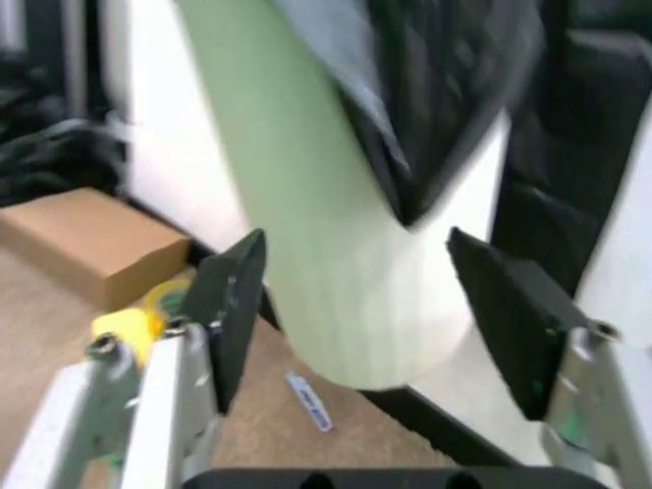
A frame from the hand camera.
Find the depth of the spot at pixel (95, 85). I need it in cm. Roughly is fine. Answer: 83 centimeters.
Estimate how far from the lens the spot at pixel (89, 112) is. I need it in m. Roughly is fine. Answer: 0.83 meters.
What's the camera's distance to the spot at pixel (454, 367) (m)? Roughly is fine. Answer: 0.48 meters.
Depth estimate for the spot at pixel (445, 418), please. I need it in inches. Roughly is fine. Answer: 19 inches.
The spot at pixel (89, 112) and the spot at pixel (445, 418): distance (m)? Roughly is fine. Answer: 0.95 meters.
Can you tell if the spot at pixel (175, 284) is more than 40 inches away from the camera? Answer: No.
